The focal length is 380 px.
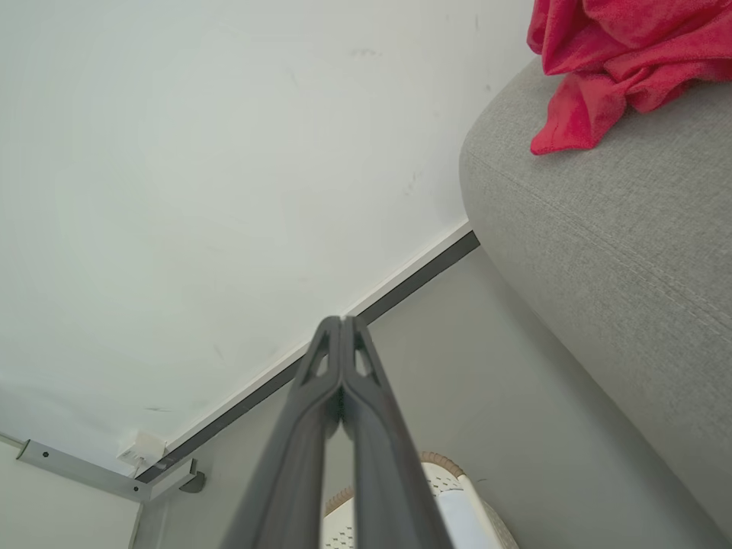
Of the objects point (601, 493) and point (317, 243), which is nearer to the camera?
point (601, 493)

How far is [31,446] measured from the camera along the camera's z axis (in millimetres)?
710

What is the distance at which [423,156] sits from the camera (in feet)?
2.27

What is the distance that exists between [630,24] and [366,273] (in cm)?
62.2

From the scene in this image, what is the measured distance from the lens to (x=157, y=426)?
94.3cm

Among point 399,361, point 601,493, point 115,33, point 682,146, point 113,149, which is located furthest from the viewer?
point 399,361

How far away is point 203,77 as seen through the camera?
569 mm

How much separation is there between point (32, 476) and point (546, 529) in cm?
97.2

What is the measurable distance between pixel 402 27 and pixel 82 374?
3.173 ft

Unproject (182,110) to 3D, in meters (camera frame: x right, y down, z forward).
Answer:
(-0.289, -0.258, 0.587)

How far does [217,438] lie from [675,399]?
102.8 cm

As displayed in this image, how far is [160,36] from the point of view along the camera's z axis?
0.53m

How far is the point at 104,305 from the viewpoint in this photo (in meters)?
0.74

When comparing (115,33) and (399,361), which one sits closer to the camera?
(115,33)

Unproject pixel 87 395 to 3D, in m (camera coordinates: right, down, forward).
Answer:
(-0.688, 0.296, 0.852)

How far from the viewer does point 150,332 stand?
2.587 ft

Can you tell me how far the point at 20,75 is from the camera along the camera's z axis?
0.52 m

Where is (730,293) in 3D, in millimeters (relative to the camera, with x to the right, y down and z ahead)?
(169, 9, 173)

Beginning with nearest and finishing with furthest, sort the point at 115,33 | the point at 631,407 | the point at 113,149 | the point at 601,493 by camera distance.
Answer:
the point at 631,407
the point at 601,493
the point at 115,33
the point at 113,149

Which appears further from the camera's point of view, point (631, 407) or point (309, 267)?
point (309, 267)

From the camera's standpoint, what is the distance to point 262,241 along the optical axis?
72.3 cm

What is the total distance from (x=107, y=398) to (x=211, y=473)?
32.1 cm

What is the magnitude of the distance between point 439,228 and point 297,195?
29.0cm
